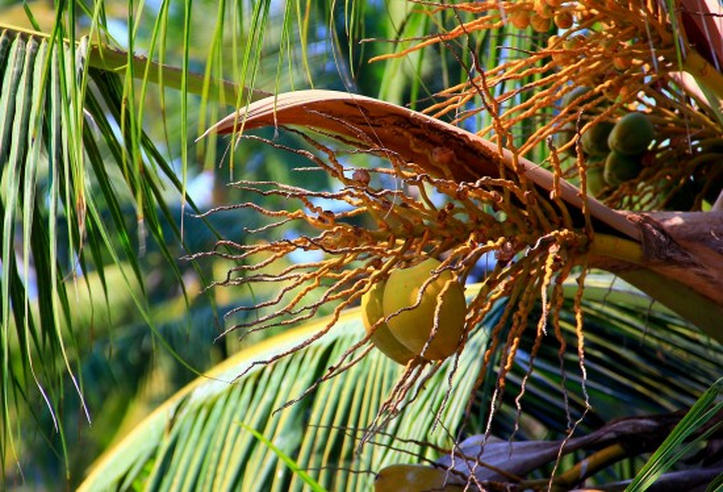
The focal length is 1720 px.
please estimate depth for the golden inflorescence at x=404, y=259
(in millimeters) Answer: 2751 mm
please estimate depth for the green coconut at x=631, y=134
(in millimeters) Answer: 3369 mm
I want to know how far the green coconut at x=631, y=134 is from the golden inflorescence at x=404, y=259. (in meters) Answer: 0.808 m
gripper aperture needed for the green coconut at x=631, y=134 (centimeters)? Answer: 7.8 cm
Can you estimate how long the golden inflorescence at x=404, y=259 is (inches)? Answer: 24.1 in
